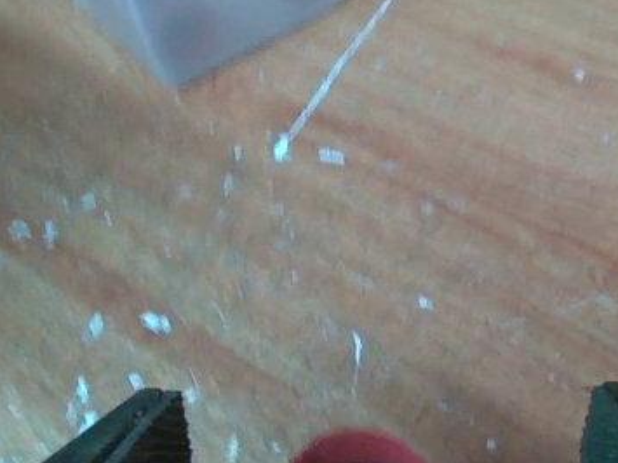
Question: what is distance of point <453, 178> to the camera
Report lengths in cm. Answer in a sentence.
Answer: Point <453, 178> sits 24.0 cm from the camera.

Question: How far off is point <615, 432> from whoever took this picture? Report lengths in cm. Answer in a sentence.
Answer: In this image, the depth of point <615, 432> is roughly 8.1 cm.

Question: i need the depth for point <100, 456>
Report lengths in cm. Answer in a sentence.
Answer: Point <100, 456> sits 7.6 cm from the camera.

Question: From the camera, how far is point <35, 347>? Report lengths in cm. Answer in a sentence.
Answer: The estimated depth of point <35, 347> from the camera is 21.4 cm.

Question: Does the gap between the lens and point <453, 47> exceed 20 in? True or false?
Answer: false

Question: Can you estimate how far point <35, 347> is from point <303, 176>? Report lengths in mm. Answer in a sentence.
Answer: A string stretched from point <303, 176> to point <35, 347> would measure 101 mm.

